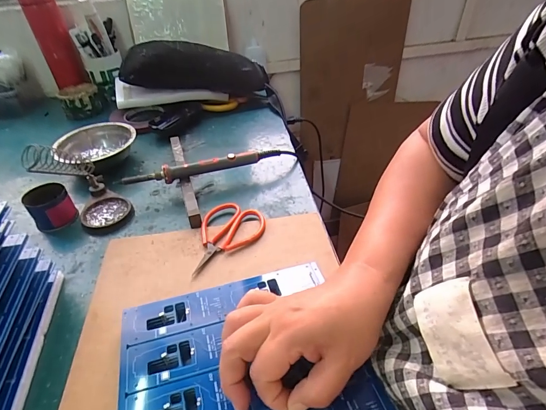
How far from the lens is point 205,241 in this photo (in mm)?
391

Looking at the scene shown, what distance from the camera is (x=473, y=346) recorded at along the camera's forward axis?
17.9cm

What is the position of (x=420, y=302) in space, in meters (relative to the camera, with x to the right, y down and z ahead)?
(0.093, 0.062, 0.215)

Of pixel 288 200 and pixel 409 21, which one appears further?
pixel 409 21

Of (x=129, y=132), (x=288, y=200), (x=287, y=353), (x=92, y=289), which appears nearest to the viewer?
(x=287, y=353)

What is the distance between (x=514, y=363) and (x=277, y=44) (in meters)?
0.70

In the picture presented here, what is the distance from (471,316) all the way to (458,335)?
13 millimetres

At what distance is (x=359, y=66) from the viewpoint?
793mm

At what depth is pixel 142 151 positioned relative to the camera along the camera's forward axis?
569 mm

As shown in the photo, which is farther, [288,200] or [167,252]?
[288,200]

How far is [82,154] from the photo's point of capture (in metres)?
0.53

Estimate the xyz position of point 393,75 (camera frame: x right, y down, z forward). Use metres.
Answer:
(0.279, -0.300, 0.816)

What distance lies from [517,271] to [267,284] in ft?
0.66

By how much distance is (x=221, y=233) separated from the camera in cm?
40.0

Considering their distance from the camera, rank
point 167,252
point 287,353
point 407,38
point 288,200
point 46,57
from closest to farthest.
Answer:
point 287,353, point 167,252, point 288,200, point 46,57, point 407,38

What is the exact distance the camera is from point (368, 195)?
100.1 centimetres

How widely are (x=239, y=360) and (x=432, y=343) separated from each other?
12.3cm

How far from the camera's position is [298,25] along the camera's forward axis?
0.69m

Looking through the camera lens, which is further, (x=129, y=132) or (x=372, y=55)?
(x=372, y=55)

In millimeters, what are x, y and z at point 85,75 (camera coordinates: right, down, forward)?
(-385, -262, 680)

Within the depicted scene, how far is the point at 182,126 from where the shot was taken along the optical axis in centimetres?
61.5

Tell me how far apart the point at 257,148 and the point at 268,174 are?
7.1cm

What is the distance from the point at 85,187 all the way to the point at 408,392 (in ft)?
1.58
